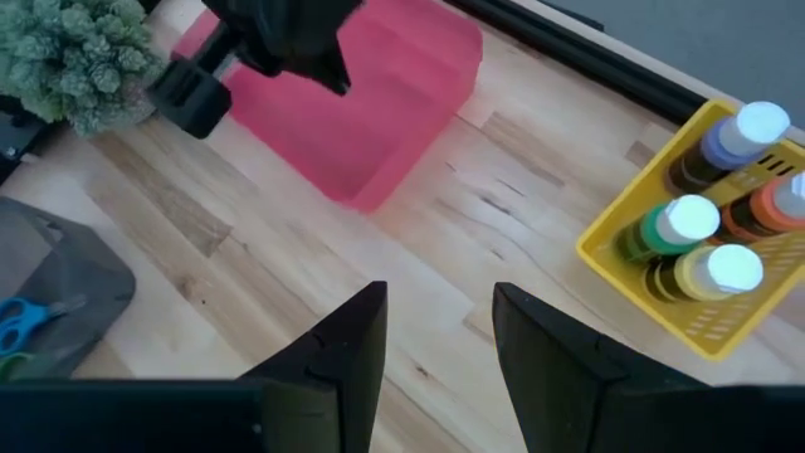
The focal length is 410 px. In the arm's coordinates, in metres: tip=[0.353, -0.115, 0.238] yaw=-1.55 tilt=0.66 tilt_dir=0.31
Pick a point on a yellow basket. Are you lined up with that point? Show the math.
Yellow basket: at (711, 325)
Going straight down, the gripper lands at: (479, 328)
Gap right in the image ≈ 0.163 m
Gap up in the image ≈ 0.001 m
Image right, in the arm's axes = (cos(yaw), sin(yaw)) = (cos(-1.55), sin(-1.55)) = (0.021, -1.000)
Image up, in the arm's axes = (-sin(yaw), cos(yaw)) = (1.000, 0.021)
Move = gap right × image right + gap up × image up = 0.163 × (0.021, -1.000) + 0.001 × (1.000, 0.021) = (0.004, -0.163) m
New position = tip + move = (0.353, -0.115) + (0.004, -0.163) = (0.357, -0.278) m
Distance to move = √(0.004² + (-0.163)²) = 0.163 m
Lined up (within 0.02 m)? 0.163 ≥ 0.02, so no
